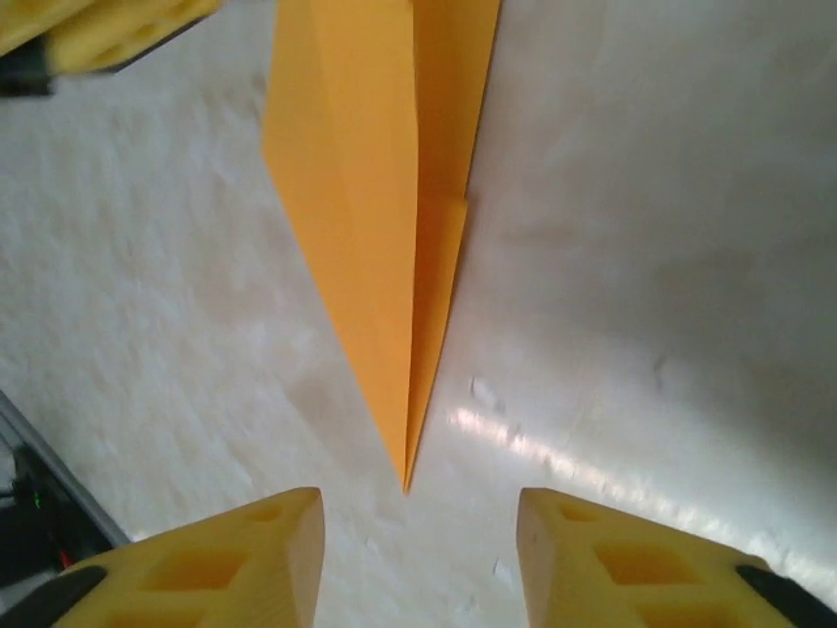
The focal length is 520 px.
> on the wrist cam picture how far up or down is the paper plane at (373, 196) from where the fingers aim
(Unit: metres) No need to be exact.
Up: 0.04 m.
> Would the gripper still be short of the paper plane at (373, 196) after advancing 0.22 m in the direction it points? (yes/no)
No.
> Is the gripper currently to the right of the paper plane at (373, 196), so that it must move left? (yes/no)
Yes.
